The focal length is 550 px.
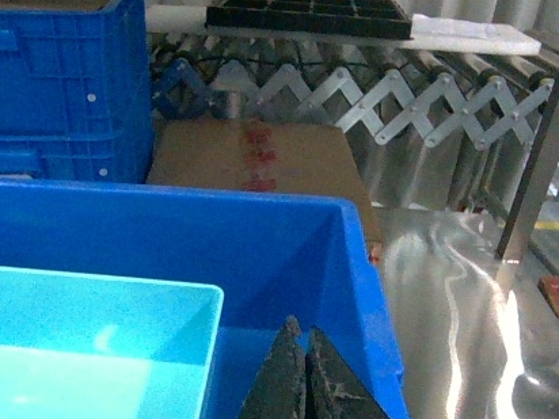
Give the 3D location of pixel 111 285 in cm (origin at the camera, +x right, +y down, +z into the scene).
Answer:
(-16.1, 7.3, 51.0)

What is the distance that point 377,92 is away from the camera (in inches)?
45.52

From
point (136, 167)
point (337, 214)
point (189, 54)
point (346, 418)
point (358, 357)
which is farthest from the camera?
point (189, 54)

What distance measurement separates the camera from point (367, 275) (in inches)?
17.31

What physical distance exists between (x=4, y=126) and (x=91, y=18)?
18.5 cm

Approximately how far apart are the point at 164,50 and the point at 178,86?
8.9cm

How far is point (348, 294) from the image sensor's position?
0.44 metres

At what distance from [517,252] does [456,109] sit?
32.1 cm

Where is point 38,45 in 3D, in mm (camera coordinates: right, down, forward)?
(-291, -199, 641)

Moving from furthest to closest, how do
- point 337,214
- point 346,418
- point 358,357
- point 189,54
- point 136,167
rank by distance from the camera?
point 189,54 > point 136,167 > point 337,214 > point 358,357 > point 346,418

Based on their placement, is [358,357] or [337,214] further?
[337,214]

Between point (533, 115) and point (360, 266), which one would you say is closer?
point (360, 266)

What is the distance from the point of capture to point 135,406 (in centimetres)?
50.2

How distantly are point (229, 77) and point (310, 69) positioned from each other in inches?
6.95

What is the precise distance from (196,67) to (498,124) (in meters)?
0.65

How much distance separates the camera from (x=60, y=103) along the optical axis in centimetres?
67.8

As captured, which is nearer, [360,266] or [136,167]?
[360,266]

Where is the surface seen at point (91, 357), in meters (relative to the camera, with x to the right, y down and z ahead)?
(-0.195, 0.153, 0.549)

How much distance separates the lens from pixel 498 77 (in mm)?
1144

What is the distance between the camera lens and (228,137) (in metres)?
1.06

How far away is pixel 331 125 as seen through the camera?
1187 millimetres

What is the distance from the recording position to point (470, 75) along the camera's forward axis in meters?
1.21

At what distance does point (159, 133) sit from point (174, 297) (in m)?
0.64
